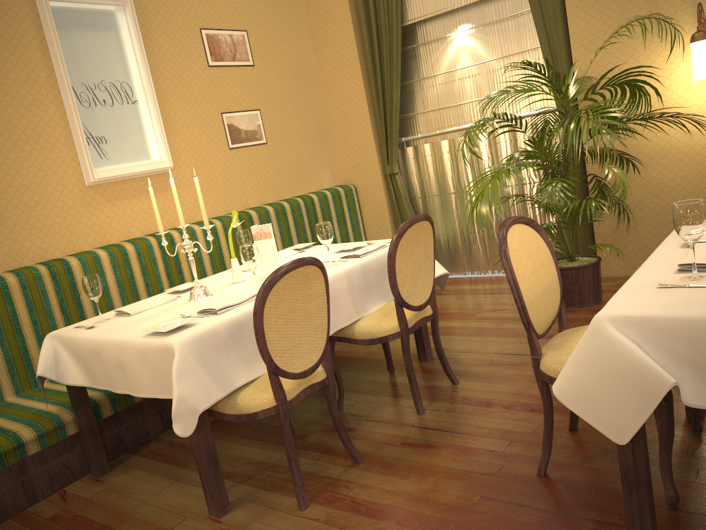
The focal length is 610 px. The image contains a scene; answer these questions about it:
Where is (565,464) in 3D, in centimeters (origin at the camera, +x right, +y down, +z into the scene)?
(81, 76, 233)

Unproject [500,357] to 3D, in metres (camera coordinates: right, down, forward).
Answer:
(0.85, 0.53, 3.52)

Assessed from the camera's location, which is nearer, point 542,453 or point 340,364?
point 542,453

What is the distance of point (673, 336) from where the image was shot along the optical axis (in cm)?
153

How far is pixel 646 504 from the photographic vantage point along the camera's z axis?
1739mm

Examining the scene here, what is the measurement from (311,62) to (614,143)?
2835 mm

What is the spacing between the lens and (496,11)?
16.2 feet

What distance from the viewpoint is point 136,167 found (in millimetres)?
4203

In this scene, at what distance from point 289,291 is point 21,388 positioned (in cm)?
206

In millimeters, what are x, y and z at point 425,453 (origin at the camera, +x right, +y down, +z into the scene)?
(309, 806, 2624)

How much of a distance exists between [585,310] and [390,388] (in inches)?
60.5

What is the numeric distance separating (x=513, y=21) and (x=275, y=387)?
3849 mm

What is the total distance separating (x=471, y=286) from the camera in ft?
17.3

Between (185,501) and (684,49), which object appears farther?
(684,49)

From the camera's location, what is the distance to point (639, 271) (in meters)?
1.96

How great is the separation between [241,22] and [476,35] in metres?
1.96

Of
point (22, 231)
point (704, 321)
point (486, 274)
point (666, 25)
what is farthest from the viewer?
point (486, 274)

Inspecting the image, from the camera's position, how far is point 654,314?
1.56 m

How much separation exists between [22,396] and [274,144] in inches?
113

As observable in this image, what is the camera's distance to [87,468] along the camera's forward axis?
10.1 ft

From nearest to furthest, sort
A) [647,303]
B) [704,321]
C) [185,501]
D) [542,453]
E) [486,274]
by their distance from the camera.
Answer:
[704,321] → [647,303] → [542,453] → [185,501] → [486,274]

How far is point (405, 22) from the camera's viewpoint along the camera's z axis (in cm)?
532

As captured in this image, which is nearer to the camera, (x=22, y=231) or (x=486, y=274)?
(x=22, y=231)
